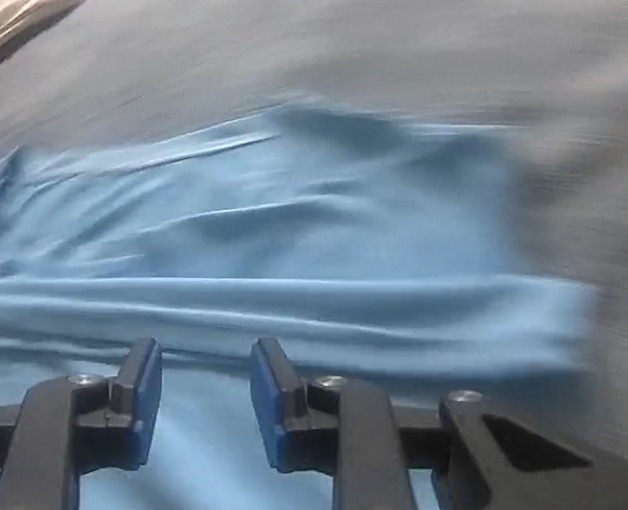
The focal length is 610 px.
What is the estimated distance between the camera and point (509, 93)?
0.31m

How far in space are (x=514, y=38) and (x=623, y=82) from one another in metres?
0.08

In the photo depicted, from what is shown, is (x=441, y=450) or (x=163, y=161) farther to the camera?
(x=163, y=161)

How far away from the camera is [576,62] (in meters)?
0.31

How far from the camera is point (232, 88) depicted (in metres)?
0.39

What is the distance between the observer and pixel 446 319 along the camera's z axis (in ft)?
0.73

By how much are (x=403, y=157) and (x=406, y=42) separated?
120 millimetres

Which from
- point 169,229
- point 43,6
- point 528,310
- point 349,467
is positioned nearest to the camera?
point 349,467

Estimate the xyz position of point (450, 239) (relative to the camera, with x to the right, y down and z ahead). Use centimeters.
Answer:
(5.7, -0.6, 25.0)

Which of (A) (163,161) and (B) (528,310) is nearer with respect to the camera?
(B) (528,310)

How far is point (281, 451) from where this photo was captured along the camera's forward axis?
0.327ft

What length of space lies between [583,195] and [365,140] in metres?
0.12

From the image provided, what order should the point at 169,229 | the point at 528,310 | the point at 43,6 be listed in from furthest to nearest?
the point at 43,6 → the point at 169,229 → the point at 528,310

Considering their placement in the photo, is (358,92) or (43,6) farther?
(43,6)

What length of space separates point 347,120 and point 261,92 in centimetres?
7.9

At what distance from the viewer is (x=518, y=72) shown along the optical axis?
32.1 cm

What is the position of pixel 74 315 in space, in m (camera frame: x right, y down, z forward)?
(-0.112, 0.029, 0.270)

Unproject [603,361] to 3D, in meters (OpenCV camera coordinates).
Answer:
(0.103, 0.037, 0.197)

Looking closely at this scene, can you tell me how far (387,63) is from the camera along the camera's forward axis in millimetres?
360

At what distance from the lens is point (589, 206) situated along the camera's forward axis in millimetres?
242

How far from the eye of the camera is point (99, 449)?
0.09 meters

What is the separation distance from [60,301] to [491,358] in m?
0.20
